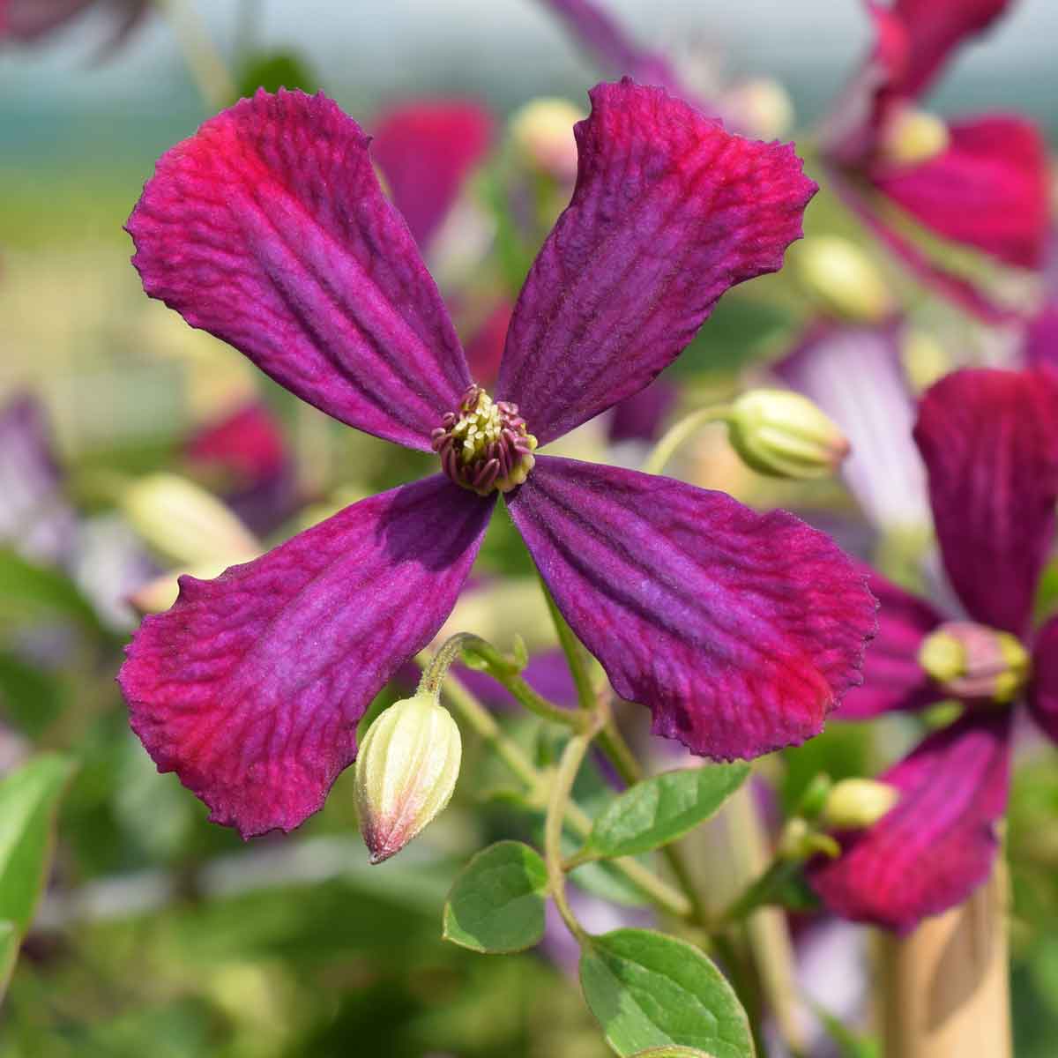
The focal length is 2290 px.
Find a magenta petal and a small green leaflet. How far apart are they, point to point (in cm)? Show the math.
Magenta petal: at (698, 602), depth ≈ 18.7 cm
Small green leaflet: at (662, 808), depth ≈ 20.4 cm
Difference across the image ≈ 1.9 cm
Depth difference = 20.4 − 18.7 = 1.7 cm
Total distance = √(difference across the image² + depth difference²) = √(1.9² + 1.7²) = 2.5 cm
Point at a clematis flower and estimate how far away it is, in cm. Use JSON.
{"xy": [404, 381], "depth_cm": 20.3}
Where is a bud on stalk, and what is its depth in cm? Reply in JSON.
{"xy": [406, 772], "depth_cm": 18.6}
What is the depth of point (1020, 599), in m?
0.241
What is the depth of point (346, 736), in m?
0.187
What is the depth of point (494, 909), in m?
0.196
